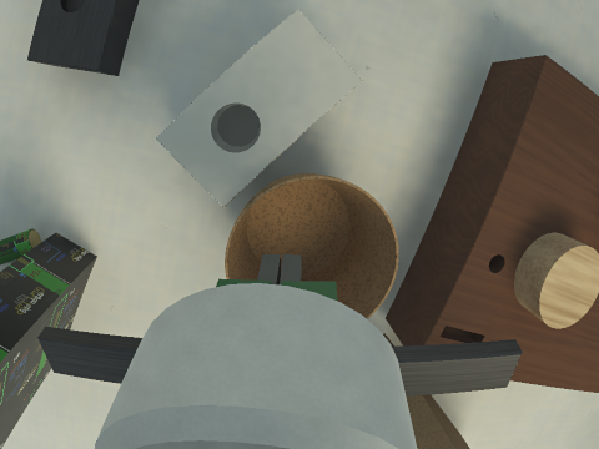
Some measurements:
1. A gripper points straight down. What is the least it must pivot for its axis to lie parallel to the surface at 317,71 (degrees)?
90
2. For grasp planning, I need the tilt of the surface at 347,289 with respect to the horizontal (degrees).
82
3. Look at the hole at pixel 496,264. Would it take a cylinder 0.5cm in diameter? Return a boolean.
True
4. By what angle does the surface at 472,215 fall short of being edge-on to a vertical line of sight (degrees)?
0
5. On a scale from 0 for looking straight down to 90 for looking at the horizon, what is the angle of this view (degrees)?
17
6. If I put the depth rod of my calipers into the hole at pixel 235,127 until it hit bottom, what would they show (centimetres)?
3.5
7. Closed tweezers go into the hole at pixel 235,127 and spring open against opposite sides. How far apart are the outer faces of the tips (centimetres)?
2.1
